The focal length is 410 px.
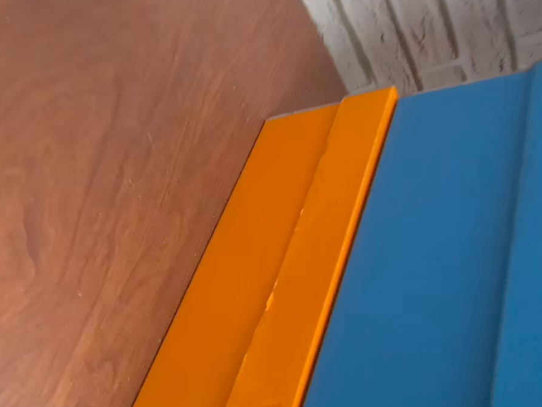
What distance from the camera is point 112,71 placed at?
0.26 m

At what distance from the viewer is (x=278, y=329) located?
0.817 ft

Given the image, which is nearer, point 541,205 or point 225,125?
point 541,205

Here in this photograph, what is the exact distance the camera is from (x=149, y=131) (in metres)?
0.28

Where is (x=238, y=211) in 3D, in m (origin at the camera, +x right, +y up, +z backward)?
(-0.029, -0.007, -0.335)

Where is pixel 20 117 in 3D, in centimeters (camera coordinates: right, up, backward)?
(-14.5, 4.7, -21.1)

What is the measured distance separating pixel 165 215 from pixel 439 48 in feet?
1.26

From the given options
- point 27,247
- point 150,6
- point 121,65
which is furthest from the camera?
point 150,6

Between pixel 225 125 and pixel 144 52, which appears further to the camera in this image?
pixel 225 125

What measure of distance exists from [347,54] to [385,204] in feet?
1.02

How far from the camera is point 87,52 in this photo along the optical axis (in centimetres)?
24.6

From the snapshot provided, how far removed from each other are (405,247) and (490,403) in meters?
0.09

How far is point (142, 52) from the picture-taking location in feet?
0.93

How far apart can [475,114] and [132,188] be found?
0.23 meters

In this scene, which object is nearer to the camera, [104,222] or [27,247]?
[27,247]

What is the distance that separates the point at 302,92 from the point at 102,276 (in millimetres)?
288

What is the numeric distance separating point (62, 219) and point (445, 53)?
0.46 metres

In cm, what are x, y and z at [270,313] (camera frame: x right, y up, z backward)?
(-0.3, -6.4, -25.9)

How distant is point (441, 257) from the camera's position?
23.9 centimetres

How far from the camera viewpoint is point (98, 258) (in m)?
0.25

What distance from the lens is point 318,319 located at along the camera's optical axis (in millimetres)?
242

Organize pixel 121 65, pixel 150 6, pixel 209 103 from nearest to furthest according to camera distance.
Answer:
pixel 121 65
pixel 150 6
pixel 209 103

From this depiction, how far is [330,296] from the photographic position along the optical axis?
0.25m
